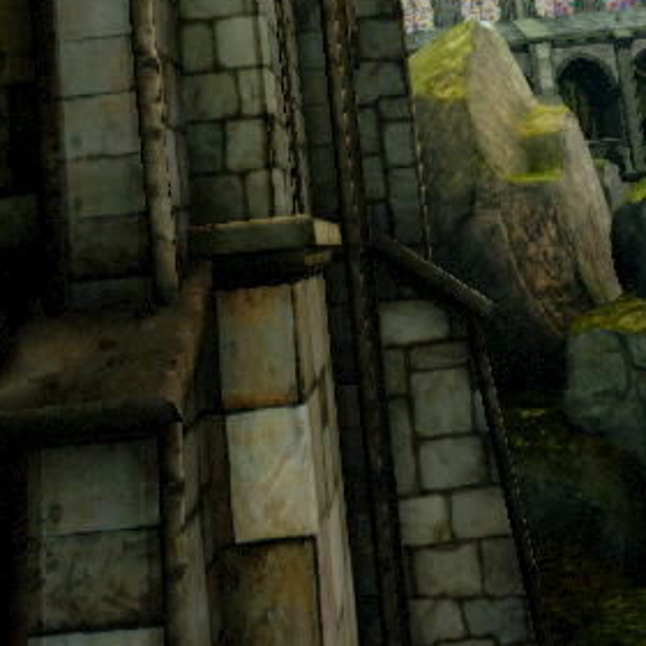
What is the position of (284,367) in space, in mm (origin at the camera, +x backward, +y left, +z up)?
(-3825, 178, -195)

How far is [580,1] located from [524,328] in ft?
84.1

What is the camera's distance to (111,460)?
3302mm

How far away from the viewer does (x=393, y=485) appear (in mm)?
5563

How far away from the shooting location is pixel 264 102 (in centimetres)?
377

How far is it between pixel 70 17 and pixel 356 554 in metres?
3.94

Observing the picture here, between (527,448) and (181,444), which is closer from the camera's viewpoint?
(181,444)

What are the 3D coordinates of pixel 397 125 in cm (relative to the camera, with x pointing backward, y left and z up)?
(-529, -56, 147)

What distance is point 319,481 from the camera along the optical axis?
4.15m

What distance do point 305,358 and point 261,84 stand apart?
1.46 m

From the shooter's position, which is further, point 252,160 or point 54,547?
point 252,160

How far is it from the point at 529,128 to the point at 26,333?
7.59 metres

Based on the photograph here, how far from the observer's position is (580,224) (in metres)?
8.44

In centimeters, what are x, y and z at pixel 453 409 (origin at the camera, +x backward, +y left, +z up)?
(-547, -95, -58)

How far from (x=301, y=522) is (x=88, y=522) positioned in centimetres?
104

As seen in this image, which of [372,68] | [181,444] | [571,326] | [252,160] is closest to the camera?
[181,444]

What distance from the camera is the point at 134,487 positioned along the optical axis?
10.8 feet

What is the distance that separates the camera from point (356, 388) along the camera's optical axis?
212 inches

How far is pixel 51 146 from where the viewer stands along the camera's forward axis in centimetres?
348

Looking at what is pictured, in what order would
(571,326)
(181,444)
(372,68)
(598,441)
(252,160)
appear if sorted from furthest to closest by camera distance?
1. (571,326)
2. (598,441)
3. (372,68)
4. (252,160)
5. (181,444)

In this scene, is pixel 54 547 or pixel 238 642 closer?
pixel 54 547

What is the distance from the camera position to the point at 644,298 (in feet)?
24.1

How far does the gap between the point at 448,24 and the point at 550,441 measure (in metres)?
25.8
